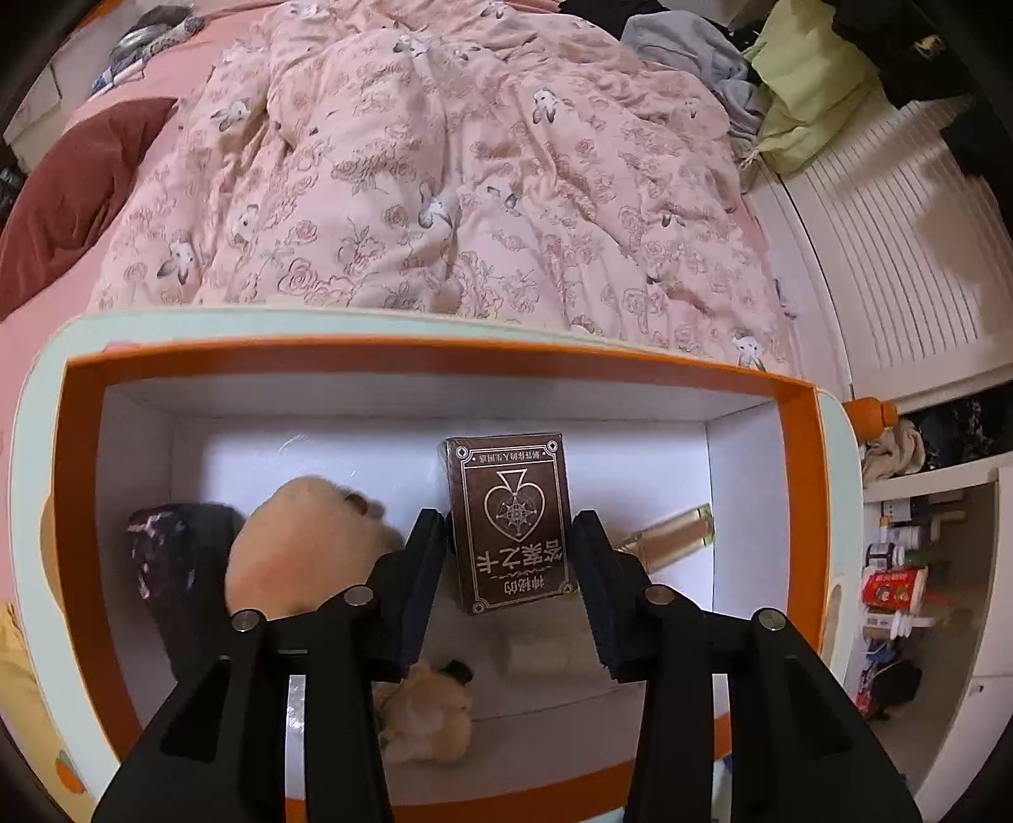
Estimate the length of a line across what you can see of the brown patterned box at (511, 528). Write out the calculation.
Actual size ≈ 5.2 cm
Opposite edges: (503, 436), (518, 603)
Apparent size = sqrt((518 - 503)^2 + (603 - 436)^2) = 168 px
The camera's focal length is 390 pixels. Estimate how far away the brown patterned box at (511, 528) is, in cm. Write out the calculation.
Depth = focal length * actual size / apparent size = 390 * 5.2 / 168 = 12.1 cm
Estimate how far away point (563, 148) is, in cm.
42.8
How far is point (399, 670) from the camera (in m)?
0.061
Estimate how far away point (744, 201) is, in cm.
67.5
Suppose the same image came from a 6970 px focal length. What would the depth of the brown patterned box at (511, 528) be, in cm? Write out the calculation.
Depth = focal length * actual size / apparent size = 6970 * 5.2 / 168 = 215.7 cm
